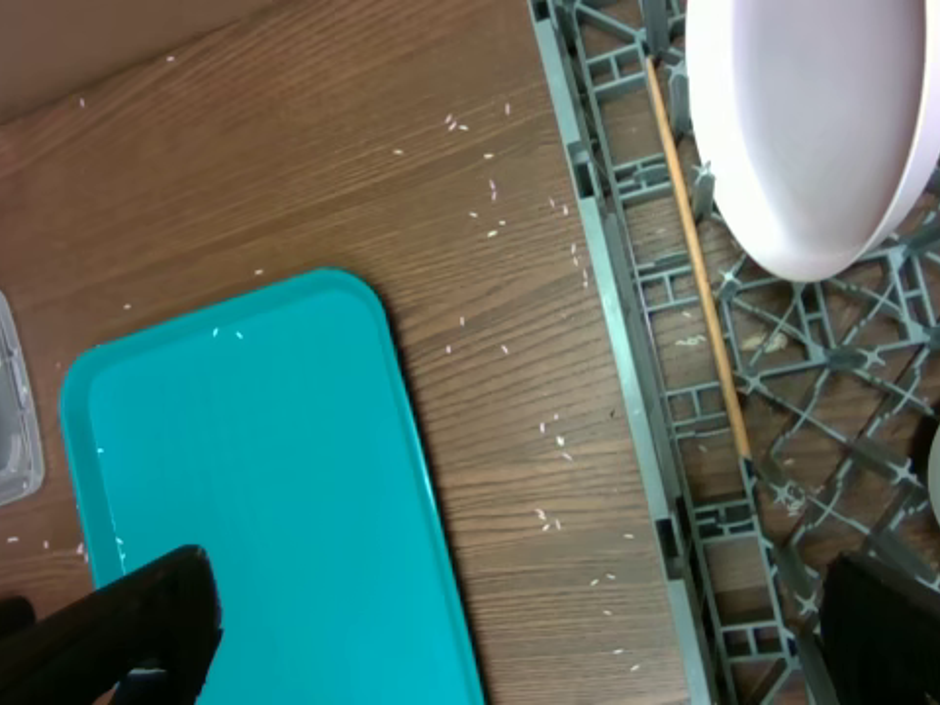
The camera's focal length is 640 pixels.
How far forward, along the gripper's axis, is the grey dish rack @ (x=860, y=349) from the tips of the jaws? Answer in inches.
10.0 in

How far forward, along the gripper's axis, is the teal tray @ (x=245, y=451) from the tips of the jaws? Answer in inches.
13.1 in

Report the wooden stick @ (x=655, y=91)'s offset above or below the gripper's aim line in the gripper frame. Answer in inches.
up by 2.2 in

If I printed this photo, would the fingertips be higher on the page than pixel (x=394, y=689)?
yes

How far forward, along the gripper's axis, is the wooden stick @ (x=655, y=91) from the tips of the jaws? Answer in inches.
13.3 in

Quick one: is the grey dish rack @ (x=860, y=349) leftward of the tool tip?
no

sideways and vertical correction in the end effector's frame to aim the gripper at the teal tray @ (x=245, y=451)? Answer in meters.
left by 0.209 m, down by 0.198 m

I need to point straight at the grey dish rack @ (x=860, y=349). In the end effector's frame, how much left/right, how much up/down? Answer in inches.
right by 7.6 in, down by 3.0 in

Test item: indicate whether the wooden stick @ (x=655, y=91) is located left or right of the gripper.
right

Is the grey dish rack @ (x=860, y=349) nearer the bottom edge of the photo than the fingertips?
no

